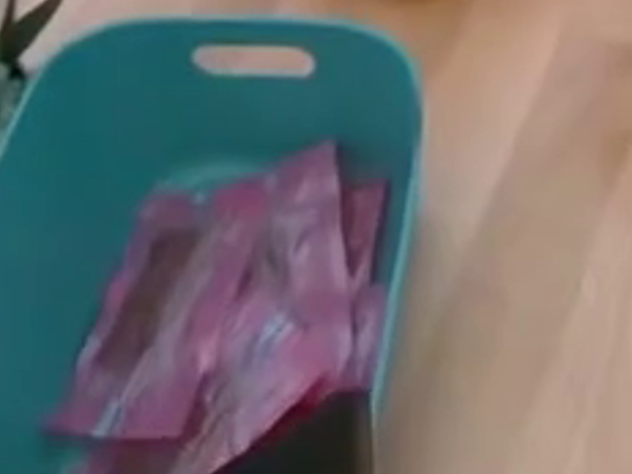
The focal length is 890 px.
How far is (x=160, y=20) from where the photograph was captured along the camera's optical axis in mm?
350

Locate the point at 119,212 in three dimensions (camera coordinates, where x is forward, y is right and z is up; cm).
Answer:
(38.8, -7.9, 1.0)

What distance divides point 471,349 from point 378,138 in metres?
0.092

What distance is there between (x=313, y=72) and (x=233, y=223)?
0.069 meters

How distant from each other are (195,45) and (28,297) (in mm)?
112

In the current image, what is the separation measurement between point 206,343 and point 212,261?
0.039 m

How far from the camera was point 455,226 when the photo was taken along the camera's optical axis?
1.207 ft

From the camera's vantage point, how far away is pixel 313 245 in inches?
13.79

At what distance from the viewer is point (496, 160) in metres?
0.379

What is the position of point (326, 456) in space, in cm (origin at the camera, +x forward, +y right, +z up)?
(8.4, 0.1, -2.1)

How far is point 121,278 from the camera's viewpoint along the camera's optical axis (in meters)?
0.380

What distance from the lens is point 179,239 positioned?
37.8 cm

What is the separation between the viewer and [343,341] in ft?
1.064

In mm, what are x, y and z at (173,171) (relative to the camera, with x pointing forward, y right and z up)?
(403, -59, 28)

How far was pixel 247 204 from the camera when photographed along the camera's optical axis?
37.7cm

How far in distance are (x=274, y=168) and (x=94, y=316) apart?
0.094m

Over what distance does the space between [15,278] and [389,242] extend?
0.138 meters

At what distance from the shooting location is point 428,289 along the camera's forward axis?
357mm
